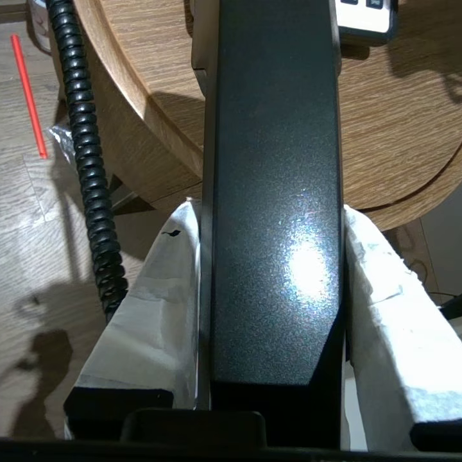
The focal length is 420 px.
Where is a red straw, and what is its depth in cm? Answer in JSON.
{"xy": [29, 96], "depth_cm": 79.2}
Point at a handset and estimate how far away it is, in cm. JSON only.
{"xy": [273, 193], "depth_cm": 10.1}
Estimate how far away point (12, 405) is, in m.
0.757
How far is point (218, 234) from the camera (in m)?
0.099
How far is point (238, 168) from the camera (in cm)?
10.3
